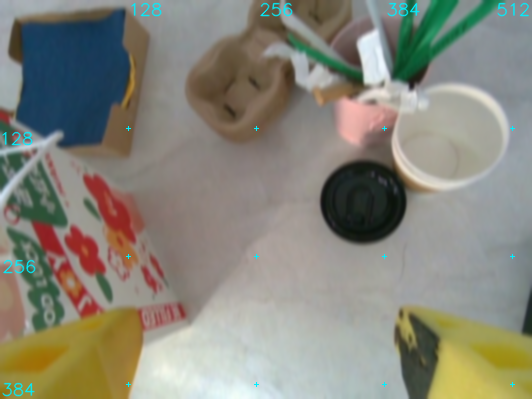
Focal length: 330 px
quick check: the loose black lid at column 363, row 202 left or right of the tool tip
Right.

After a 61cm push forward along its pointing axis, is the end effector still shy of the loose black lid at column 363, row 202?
No.

